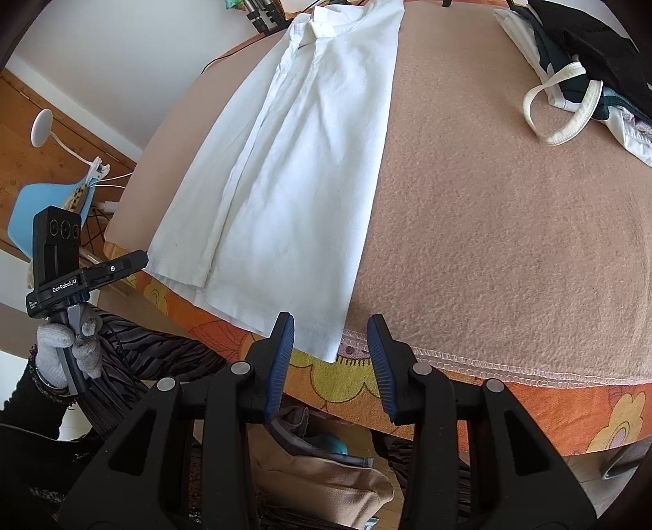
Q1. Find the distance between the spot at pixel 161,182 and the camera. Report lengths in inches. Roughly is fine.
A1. 12 inches

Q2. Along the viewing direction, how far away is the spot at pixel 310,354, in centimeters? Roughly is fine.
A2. 13 centimeters

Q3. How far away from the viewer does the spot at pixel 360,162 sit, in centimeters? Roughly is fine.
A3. 16 centimeters

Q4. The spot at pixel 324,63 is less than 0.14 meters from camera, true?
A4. no

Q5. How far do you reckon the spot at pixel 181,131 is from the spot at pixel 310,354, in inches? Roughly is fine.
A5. 17 inches

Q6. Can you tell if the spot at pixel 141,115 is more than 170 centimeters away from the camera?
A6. no

